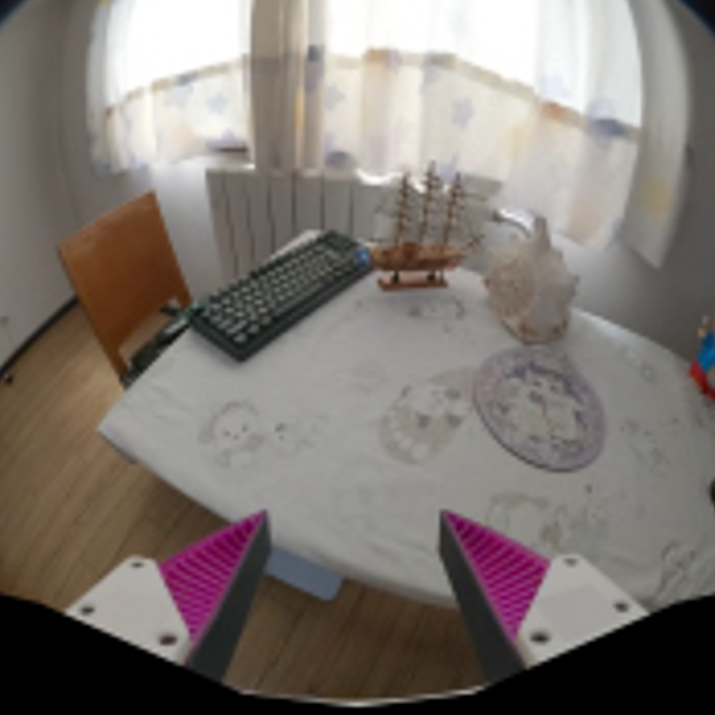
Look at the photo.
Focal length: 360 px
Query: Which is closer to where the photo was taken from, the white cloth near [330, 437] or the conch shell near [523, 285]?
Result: Of the white cloth near [330, 437] and the conch shell near [523, 285], nearest the camera position is the white cloth.
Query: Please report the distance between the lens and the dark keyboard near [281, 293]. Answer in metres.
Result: The distance from the camera to the dark keyboard near [281, 293] is 0.558 m.
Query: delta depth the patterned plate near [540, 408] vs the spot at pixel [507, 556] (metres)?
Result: Seen from the camera, the patterned plate near [540, 408] lies further off than the spot at pixel [507, 556] by about 0.361 m.
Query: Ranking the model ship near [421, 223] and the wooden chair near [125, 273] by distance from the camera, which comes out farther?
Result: Checking the model ship near [421, 223] against the wooden chair near [125, 273], the farther from the camera turns out to be the wooden chair.
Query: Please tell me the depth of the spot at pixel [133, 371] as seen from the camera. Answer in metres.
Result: Along the camera's viewing axis, the spot at pixel [133, 371] is 0.894 m out.
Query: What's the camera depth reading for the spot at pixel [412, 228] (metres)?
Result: The spot at pixel [412, 228] is at a depth of 0.565 m.
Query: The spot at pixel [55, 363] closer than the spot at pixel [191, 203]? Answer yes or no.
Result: No
